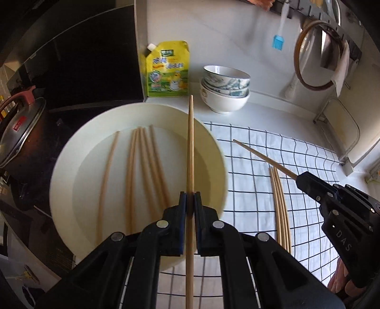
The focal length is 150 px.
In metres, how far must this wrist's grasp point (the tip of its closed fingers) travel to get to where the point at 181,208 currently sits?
0.04

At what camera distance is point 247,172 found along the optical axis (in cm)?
28.2

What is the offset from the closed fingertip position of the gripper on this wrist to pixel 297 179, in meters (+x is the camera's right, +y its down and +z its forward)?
(0.123, -0.012, 0.002)

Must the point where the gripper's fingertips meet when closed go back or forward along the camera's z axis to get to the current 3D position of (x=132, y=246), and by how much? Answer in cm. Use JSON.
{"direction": "back", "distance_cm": 6.5}

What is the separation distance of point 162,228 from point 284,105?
54.8cm

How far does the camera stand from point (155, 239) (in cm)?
6.5

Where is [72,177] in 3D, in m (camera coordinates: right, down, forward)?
(-0.228, 0.036, 0.213)

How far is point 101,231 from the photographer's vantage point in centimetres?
17.6

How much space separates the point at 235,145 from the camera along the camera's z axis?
314mm

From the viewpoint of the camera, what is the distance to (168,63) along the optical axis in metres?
0.35

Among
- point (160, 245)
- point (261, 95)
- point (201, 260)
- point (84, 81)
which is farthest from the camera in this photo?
point (261, 95)

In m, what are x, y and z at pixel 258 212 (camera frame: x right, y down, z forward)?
(0.126, 0.099, 0.236)

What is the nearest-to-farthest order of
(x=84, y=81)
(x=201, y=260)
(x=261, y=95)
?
1. (x=201, y=260)
2. (x=84, y=81)
3. (x=261, y=95)

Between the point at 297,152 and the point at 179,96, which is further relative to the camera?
the point at 179,96

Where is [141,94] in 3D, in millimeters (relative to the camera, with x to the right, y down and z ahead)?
(-139, -186, 370)

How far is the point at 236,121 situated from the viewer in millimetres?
375

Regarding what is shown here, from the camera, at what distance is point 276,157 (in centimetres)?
31.0

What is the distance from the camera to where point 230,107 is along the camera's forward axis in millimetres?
333

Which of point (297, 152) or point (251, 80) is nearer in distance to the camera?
point (297, 152)

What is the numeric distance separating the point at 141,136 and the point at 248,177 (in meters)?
0.23

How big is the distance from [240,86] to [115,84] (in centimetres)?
33.4

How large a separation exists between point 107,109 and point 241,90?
379 mm

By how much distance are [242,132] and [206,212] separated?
276 mm

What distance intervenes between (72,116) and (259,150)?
23.01 inches

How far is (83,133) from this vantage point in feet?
0.74

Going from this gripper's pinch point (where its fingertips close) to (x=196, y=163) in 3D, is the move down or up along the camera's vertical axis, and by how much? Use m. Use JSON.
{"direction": "up", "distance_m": 0.028}

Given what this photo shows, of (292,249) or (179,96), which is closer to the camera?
(292,249)
